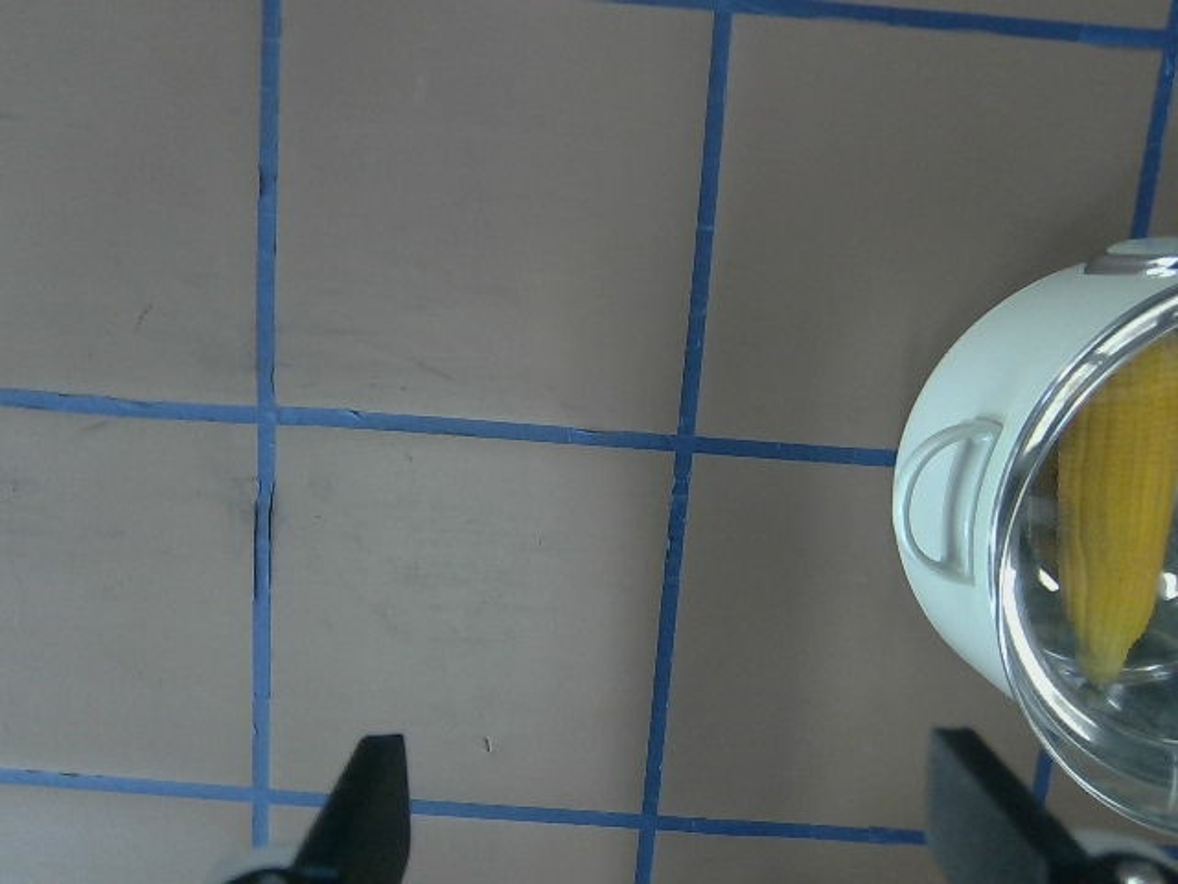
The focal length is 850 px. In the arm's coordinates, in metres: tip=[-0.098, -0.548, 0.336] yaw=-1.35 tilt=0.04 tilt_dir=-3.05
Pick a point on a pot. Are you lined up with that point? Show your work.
Pot: at (958, 481)
Spot straight below the gripper: (618, 459)
Offset right in the image ≈ 0.150 m
Offset up in the image ≈ 0.006 m (as if seen from straight overhead; perspective puts the point's pixel below the landing spot)
Image right, in the arm's axes = (cos(yaw), sin(yaw)) = (cos(-1.35), sin(-1.35)) = (0.219, -0.976)
Image up, in the arm's axes = (-sin(yaw), cos(yaw)) = (0.976, 0.219)
Move = offset right · image right + offset up · image up = 0.150 · (0.219, -0.976) + 0.006 · (0.976, 0.219) = (0.039, -0.145) m
Goal = tip + move = (-0.098, -0.548) + (0.039, -0.145) = (-0.059, -0.693) m
Length of the move = √(0.039² + (-0.145)²) = 0.150 m
Lined up (within 0.02 m)? 0.150 ≥ 0.02, so no
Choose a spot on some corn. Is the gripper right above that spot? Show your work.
Corn: at (1114, 533)
Spot straight below the gripper: (618, 459)
Offset right in the image ≈ 0.236 m
Offset up in the image ≈ -0.024 m
Image right, in the arm's axes = (cos(yaw), sin(yaw)) = (cos(-1.35), sin(-1.35)) = (0.219, -0.976)
Image up, in the arm's axes = (-sin(yaw), cos(yaw)) = (0.976, 0.219)
Move = offset right · image right + offset up · image up = 0.236 · (0.219, -0.976) + (-0.024) · (0.976, 0.219) = (0.028, -0.236) m
Goal = tip + move = (-0.098, -0.548) + (0.028, -0.236) = (-0.070, -0.784) m
Length of the move = √(0.028² + (-0.236)²) = 0.238 m
Lined up (within 0.02 m)? 0.238 ≥ 0.02, so no
